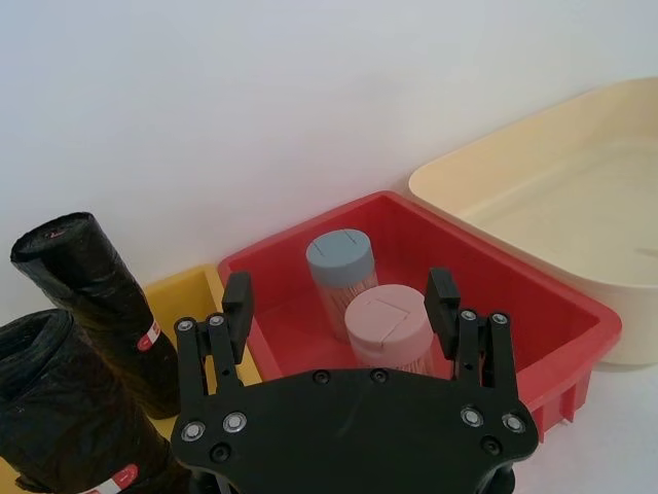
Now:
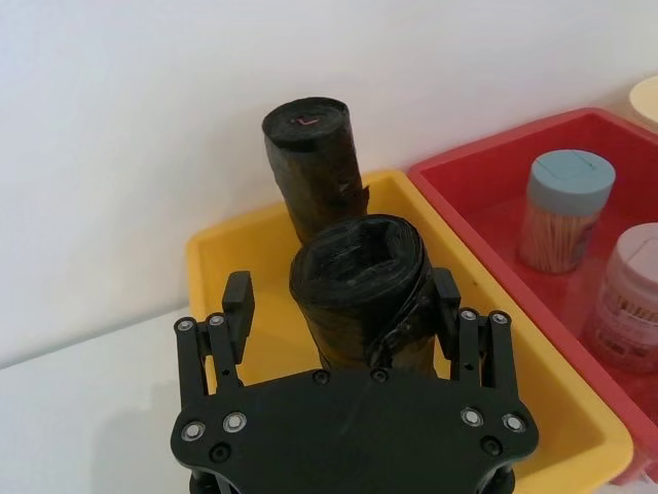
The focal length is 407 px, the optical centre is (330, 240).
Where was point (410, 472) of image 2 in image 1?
on the gripper
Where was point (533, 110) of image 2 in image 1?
[343, 198]
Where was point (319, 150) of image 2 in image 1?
[54, 259]
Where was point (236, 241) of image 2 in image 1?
hidden
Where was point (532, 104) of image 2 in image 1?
[340, 193]
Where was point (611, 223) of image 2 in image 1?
[417, 289]
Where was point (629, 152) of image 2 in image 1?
[411, 225]
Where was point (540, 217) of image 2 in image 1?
[324, 292]
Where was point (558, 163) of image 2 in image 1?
[330, 242]
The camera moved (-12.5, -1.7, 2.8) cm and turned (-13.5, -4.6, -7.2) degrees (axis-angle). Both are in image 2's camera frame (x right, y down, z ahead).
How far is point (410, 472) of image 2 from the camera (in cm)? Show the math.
In image 1: it moves with the camera, so can't triangulate
Depth: about 9.2 cm
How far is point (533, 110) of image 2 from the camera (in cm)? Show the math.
In image 1: (343, 198)
Lens distortion: small
With the camera's turn undone = (343, 198) rotated by (13.5, 4.6, 7.2) degrees = (389, 101)
Parallax in x = 389 - 533 = -144 px
Pixels from centre = 389 - 330 = 59 px
Depth = (focal length * move right - pixels from centre * move ahead) / parallax = (407 * (-12.5) - 59 * 2.8) / (-144) = (-5087.5 - 165.2) / (-144) = -5252.7 / (-144) = 36.5 cm
